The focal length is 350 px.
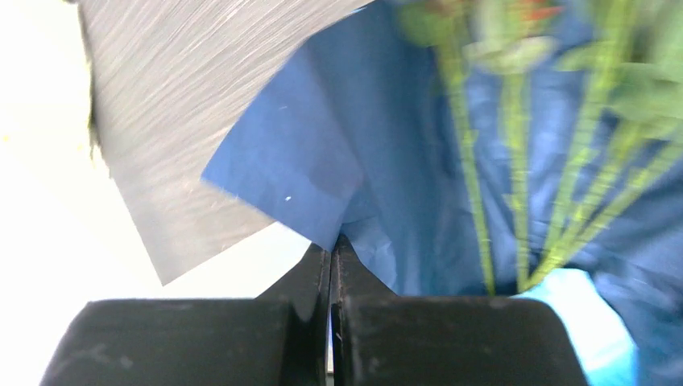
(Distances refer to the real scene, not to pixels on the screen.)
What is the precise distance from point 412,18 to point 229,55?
250 millimetres

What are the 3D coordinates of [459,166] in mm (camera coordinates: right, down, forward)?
(100, -26, 285)

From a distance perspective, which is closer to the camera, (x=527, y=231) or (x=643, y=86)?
(x=643, y=86)

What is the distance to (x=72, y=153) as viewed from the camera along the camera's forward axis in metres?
0.640

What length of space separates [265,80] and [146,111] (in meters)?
0.258

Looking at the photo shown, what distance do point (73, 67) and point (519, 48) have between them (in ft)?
2.186

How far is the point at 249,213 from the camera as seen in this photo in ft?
1.605

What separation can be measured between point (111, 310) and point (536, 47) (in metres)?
0.273

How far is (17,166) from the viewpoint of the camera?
657mm

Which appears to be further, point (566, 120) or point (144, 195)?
point (144, 195)

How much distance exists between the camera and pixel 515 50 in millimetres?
235

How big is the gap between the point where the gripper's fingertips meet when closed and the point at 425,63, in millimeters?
178

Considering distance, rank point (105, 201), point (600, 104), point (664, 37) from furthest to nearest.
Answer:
point (105, 201)
point (600, 104)
point (664, 37)

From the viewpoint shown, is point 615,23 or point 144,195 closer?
point 615,23

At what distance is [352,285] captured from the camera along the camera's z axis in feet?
0.284

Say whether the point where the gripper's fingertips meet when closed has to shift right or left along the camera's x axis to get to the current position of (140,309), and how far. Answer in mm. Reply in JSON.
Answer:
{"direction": "left", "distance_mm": 16}

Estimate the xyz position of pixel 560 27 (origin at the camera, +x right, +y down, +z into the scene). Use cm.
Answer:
(14.1, -10.8, 21.8)

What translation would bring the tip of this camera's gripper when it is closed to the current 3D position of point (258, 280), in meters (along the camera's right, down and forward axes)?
(-0.079, 0.069, 0.217)

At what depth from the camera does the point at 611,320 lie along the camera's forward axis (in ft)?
0.880

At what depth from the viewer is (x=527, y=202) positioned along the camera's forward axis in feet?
0.911

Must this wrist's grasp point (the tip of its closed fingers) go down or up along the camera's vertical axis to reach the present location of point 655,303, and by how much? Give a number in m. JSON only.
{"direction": "down", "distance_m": 0.058}

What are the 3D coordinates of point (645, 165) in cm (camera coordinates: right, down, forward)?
(20.3, -2.1, 22.6)

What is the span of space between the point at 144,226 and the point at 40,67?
31.0cm

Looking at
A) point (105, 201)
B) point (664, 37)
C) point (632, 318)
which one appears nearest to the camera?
point (664, 37)

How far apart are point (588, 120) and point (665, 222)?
0.279 feet

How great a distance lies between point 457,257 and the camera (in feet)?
0.962

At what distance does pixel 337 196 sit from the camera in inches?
5.23
